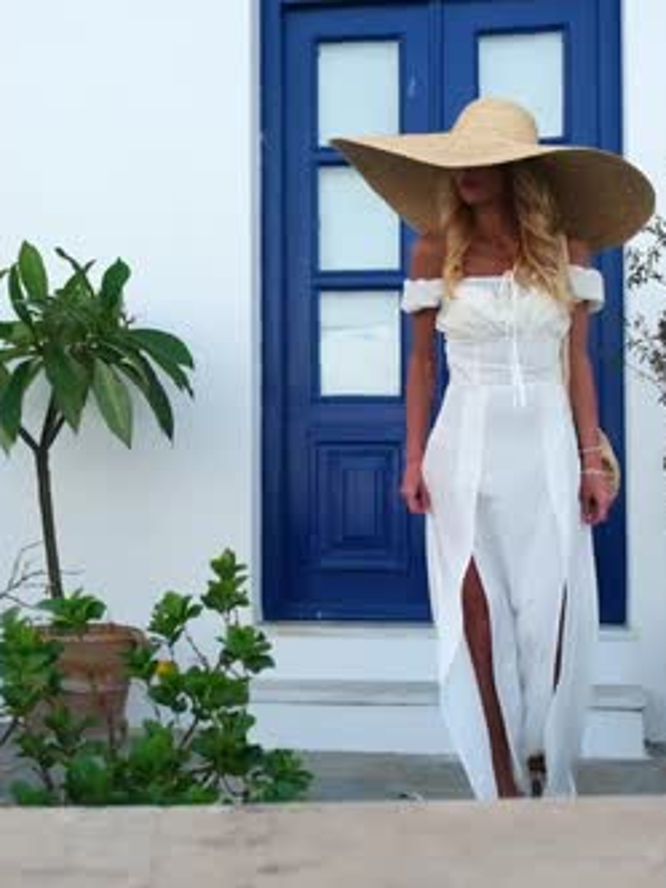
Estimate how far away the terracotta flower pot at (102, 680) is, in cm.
343.9
